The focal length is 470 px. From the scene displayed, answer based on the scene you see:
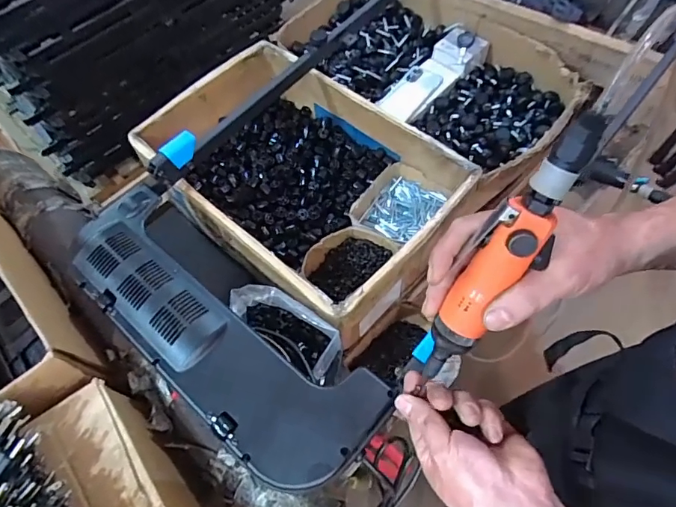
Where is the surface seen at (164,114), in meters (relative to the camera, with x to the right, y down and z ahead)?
(-0.318, -0.255, 0.836)

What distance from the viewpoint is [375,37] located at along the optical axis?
3.650 feet

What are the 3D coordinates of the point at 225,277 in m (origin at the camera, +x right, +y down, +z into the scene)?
(-0.253, 0.055, 1.028)

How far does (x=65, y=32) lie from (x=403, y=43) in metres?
1.106

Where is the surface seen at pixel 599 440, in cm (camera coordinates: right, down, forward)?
(21.7, 15.6, 40.2)

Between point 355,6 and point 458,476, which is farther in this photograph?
point 355,6

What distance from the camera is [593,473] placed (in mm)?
406

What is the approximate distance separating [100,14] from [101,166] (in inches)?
24.24

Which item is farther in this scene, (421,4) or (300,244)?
(421,4)

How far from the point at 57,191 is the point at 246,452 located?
0.586 meters

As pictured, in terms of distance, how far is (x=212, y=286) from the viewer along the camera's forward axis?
1026 mm

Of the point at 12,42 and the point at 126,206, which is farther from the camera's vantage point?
the point at 12,42

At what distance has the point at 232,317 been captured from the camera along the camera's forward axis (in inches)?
22.98

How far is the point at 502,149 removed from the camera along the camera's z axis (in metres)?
0.925

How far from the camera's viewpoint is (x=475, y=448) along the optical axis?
0.400 m

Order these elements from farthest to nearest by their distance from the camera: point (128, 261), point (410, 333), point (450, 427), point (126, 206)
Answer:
point (410, 333) > point (126, 206) > point (128, 261) > point (450, 427)

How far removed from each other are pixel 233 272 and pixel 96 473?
0.562 metres

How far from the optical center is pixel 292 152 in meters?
0.951

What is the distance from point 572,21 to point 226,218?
0.750 meters

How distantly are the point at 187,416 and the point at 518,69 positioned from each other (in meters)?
0.918

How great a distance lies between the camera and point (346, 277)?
0.818 meters

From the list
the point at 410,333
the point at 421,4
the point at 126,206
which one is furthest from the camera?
the point at 421,4

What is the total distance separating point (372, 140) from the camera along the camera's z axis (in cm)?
91.8
